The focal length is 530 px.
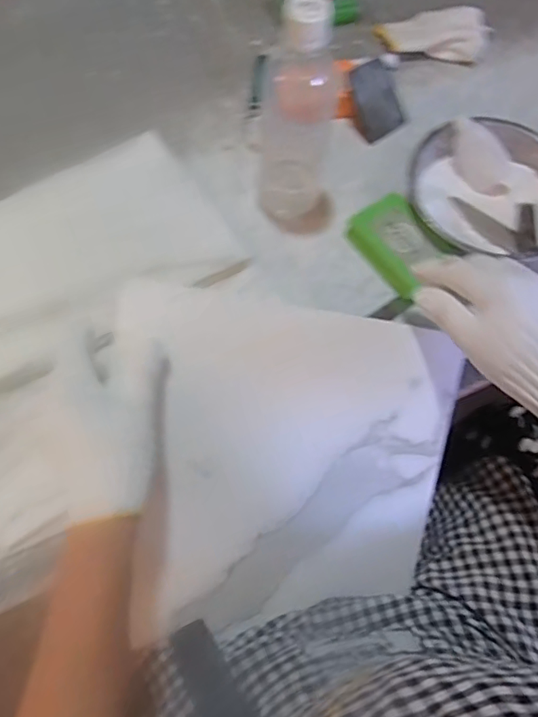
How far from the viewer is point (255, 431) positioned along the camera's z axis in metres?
0.452

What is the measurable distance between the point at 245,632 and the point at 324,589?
79mm

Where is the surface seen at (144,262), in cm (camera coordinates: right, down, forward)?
(-11.6, -8.9, 49.4)

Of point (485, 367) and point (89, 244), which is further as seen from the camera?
point (89, 244)

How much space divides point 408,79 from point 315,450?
45.7 cm

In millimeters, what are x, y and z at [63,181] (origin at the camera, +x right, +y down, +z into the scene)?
(-202, -174, 519)

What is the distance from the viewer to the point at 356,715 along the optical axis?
0.835 feet

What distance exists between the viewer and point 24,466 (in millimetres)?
419

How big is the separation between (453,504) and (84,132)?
1.814 ft

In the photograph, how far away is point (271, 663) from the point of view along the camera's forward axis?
40.6 centimetres

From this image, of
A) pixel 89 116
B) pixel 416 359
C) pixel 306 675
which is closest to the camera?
pixel 306 675

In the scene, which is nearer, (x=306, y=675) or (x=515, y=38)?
(x=306, y=675)

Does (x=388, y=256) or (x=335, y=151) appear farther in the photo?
(x=335, y=151)

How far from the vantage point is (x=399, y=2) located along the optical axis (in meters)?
0.689

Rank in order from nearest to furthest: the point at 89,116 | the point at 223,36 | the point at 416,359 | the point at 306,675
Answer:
the point at 306,675
the point at 416,359
the point at 89,116
the point at 223,36

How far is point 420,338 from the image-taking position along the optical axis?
0.470 m

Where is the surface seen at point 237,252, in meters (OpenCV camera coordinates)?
(-0.031, -0.103, 0.515)

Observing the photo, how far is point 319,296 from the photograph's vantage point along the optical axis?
1.655 feet

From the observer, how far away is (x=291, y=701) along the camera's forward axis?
1.206ft

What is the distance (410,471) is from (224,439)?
0.581ft

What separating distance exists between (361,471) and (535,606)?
18.1cm

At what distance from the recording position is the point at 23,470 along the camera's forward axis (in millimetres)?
419

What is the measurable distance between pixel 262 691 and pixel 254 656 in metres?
0.034
